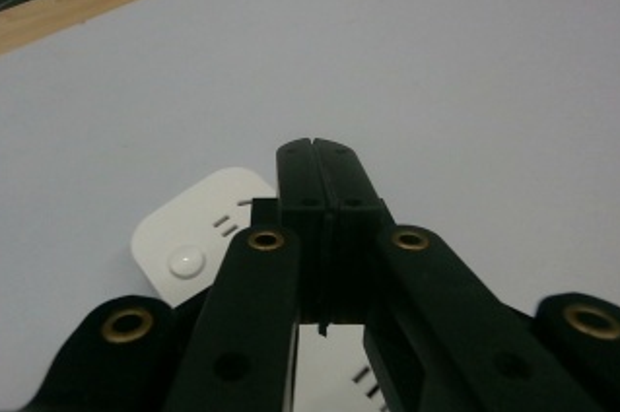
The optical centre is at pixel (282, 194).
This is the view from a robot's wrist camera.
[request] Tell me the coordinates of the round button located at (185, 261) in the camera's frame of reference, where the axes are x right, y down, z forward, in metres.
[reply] (-0.039, 0.027, 0.172)
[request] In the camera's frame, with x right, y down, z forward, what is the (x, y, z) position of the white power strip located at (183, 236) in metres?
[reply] (-0.042, 0.018, 0.180)
